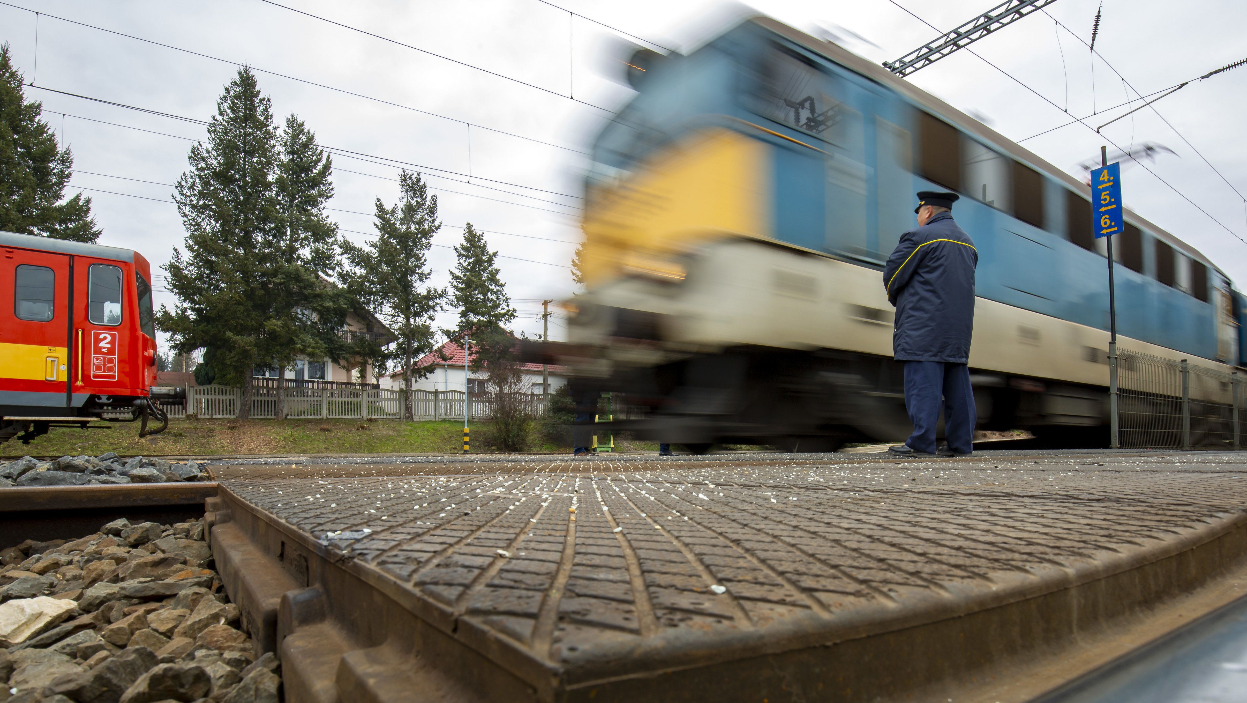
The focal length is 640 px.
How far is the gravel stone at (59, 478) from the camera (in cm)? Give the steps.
Edges: (17, 478), (91, 478)
True span ≈ 40.2 cm
Apparent span = 91 - 17 = 74 px
Distance from the camera = focal length × true span / apparent span = 640 × 40.2 / 74 = 347.7 cm
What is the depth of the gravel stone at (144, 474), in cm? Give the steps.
Edges: (127, 475), (164, 475)
True span ≈ 20.5 cm
Apparent span = 164 - 127 = 37 px
Distance from the camera = focal length × true span / apparent span = 640 × 20.5 / 37 = 354.6 cm
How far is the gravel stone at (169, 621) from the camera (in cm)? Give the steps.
Edges: (147, 615), (188, 615)
True span ≈ 9.3 cm
Apparent span = 188 - 147 = 41 px
Distance from the camera = focal length × true span / apparent span = 640 × 9.3 / 41 = 145.2 cm
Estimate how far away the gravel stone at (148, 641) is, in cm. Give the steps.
Edges: (131, 636), (168, 642)
True span ≈ 7.9 cm
Apparent span = √((168 - 131)² + (642 - 636)²) = 37 px
Distance from the camera = focal length × true span / apparent span = 640 × 7.9 / 37 = 136.6 cm
